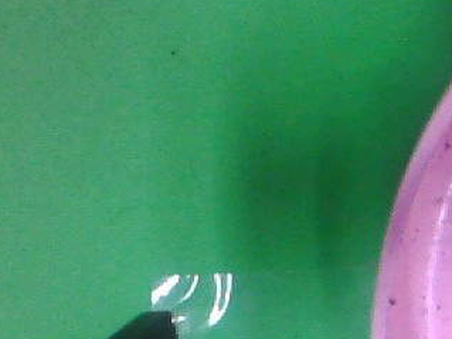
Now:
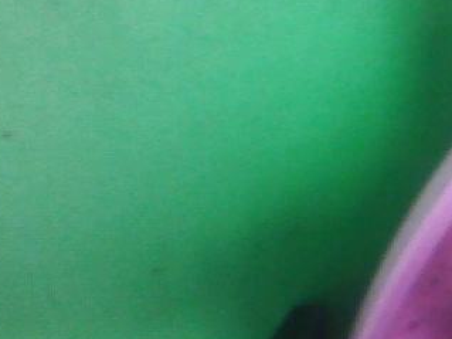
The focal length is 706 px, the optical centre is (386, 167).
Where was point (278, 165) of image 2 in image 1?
[352, 79]
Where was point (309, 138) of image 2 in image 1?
[373, 62]
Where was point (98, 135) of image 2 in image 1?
[242, 53]
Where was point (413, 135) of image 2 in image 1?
[440, 64]
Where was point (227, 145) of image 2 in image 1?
[321, 64]
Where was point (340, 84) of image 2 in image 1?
[395, 27]
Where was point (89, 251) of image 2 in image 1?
[230, 131]
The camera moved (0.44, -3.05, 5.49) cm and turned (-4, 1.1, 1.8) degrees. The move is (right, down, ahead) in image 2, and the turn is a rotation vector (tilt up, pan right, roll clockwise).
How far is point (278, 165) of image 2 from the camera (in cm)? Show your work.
Match in image 1: (352, 79)
Lens distortion: small
Corrected for the turn = (352, 79) rotated by (4, -1.1, -1.8) degrees = (334, 30)
Disparity in y = 30 − 165 = -135 px
Pixels from centre = 30 − 167 = -137 px
Depth = (focal length × move down − pixels from centre × move ahead) ÷ disparity = (706 × (-3.05) − (-137) × 5.49) ÷ (-135) = (-2153.3 − (-752.13)) ÷ (-135) = -1401.17 ÷ (-135) = 10.4 cm
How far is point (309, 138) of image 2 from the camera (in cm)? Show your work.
Match in image 1: (373, 62)
Lens distortion: small
Corrected for the turn = (373, 62) rotated by (4, -1.1, -1.8) degrees = (355, 12)
Disparity in y = 12 − 138 = -126 px
Pixels from centre = 12 − 167 = -155 px
Depth = (focal length × move down − pixels from centre × move ahead) ÷ disparity = (706 × (-3.05) − (-155) × 5.49) ÷ (-126) = (-2153.3 − (-850.95)) ÷ (-126) = -1302.35 ÷ (-126) = 10.3 cm
